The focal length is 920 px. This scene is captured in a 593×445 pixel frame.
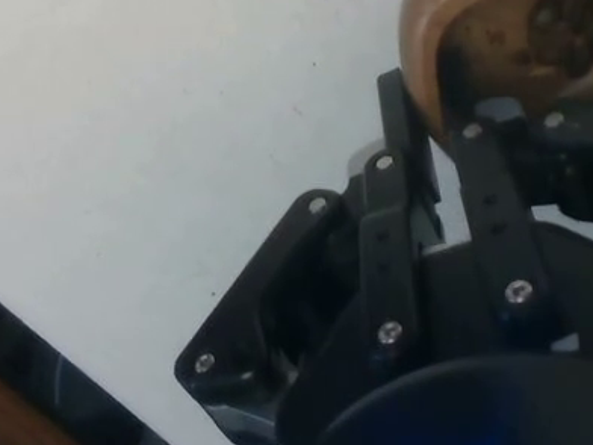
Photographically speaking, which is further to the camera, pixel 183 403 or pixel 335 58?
pixel 183 403

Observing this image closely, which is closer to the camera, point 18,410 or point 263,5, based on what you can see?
point 263,5

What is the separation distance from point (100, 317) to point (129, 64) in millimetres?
236

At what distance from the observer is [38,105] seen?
50.5cm

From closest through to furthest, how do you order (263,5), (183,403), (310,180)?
(263,5) < (310,180) < (183,403)

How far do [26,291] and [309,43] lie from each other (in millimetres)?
332

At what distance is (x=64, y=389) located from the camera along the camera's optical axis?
0.834m

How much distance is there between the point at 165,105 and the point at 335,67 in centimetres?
10.1

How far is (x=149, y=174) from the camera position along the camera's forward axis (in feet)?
1.683

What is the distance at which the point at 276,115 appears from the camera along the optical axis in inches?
17.64

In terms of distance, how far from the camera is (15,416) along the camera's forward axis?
89.3 centimetres

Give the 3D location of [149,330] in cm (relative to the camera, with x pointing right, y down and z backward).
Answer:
(-10.1, 7.4, -63.0)

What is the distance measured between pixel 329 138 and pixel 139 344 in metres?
0.269

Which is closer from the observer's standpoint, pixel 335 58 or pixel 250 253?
pixel 335 58

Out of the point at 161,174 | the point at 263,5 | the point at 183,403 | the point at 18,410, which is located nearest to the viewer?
the point at 263,5

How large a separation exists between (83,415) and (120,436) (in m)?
0.039

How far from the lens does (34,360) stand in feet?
2.641

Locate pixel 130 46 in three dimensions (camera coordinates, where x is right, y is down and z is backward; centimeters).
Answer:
(-8.0, -8.6, -45.0)

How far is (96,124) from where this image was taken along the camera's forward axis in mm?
499

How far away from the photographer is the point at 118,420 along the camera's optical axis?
31.59 inches

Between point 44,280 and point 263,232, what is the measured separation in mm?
195

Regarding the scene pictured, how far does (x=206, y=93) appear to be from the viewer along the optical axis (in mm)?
454

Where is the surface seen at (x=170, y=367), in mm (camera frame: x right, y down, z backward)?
(-90, 103, -654)
